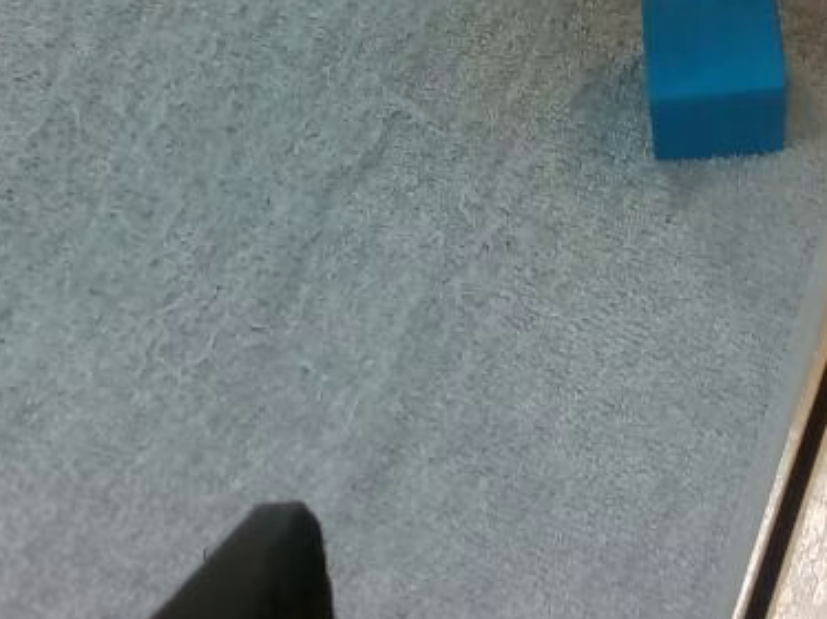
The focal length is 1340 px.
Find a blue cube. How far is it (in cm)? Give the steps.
Pixel: (713, 45)
Opposite edges: (646, 73), (784, 59)
Apparent size = √((784 - 646)² + (73 - 59)²) = 139 px
True size ≈ 3.9 cm
Distance = focal length · true size / apparent size = 1340 · 3.9 / 139 = 37.6 cm
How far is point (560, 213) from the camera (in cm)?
41.8
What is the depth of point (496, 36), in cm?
44.8
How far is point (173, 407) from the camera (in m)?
0.410
